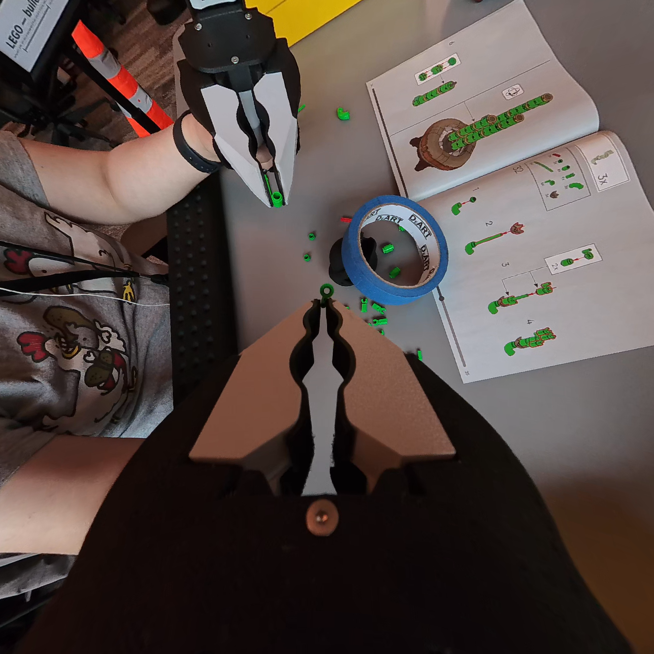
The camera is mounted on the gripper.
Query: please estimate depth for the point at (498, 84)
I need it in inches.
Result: About 11 inches.
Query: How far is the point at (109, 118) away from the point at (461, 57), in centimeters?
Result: About 274 centimeters.
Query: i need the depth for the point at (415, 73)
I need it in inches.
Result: About 13 inches.
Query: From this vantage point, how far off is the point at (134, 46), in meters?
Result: About 2.13 meters.
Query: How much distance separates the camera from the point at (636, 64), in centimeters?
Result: About 25 centimeters.
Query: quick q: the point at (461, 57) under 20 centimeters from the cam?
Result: No.
